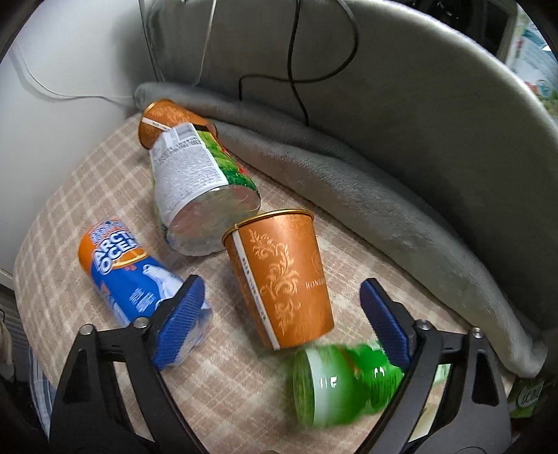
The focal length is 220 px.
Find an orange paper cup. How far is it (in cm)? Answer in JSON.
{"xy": [279, 279], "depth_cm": 12.5}
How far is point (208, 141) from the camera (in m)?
0.17
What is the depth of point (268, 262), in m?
0.13
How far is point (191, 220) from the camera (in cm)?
13.7
